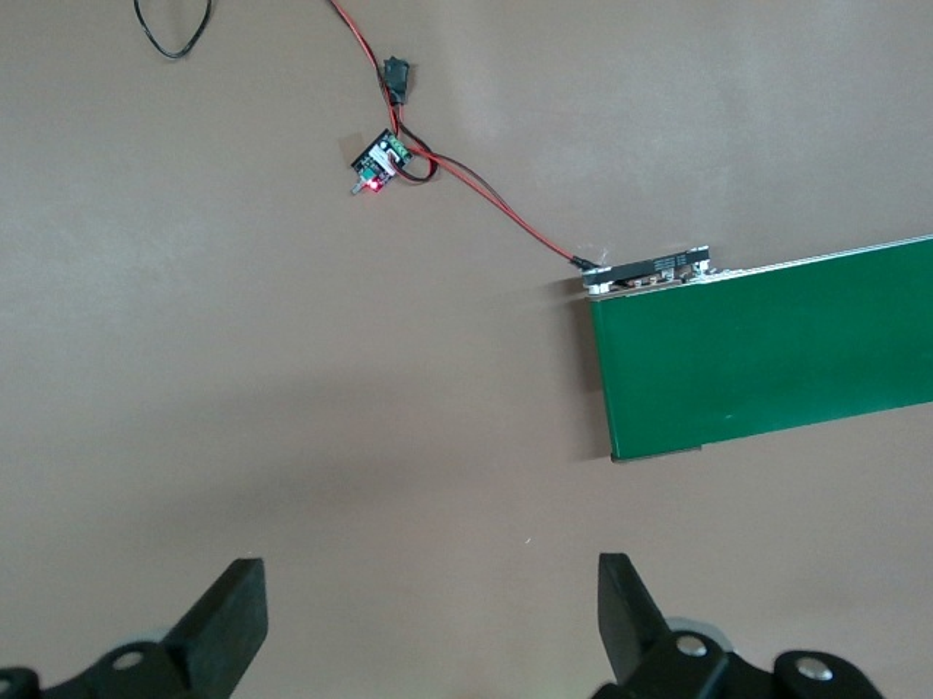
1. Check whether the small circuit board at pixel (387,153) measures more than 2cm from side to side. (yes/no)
yes
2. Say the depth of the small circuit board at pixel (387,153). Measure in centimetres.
52.7cm
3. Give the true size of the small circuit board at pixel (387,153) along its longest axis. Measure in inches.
2.6in
